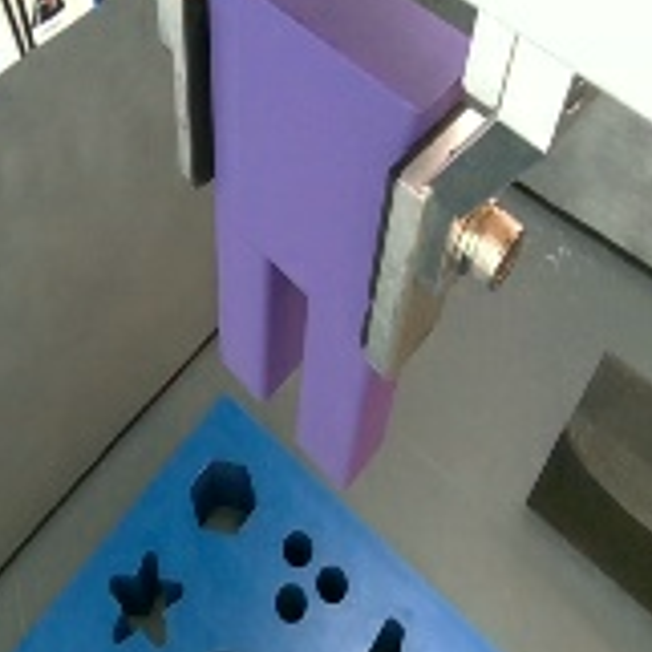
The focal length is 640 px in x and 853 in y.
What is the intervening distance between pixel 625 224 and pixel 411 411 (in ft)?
0.814

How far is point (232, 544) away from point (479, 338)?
0.262 metres

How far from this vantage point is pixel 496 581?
441mm

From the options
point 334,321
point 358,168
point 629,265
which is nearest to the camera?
point 358,168

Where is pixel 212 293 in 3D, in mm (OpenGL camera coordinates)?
(-94, 20, -518)

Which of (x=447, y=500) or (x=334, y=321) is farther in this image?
(x=447, y=500)

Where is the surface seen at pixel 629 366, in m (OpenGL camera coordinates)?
(0.225, -0.023, -0.495)

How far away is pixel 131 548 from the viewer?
0.378 metres

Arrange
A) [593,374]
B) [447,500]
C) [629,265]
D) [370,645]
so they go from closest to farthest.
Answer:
[370,645] < [447,500] < [593,374] < [629,265]

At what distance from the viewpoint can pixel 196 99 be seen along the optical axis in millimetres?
148

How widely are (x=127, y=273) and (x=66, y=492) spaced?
13.0 cm

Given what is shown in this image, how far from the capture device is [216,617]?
14.24 inches

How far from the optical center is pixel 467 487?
475mm

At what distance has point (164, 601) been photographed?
383 millimetres

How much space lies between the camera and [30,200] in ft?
1.397

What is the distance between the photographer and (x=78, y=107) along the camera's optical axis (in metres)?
0.449

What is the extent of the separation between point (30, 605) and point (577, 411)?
0.415m

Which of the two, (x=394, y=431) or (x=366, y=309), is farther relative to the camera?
(x=394, y=431)

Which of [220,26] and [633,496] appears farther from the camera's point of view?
[633,496]

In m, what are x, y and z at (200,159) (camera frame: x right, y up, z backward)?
(-0.031, 0.031, -0.157)

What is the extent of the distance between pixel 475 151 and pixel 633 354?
502 mm

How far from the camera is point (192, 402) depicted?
491 millimetres

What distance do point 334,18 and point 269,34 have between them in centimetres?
1.3
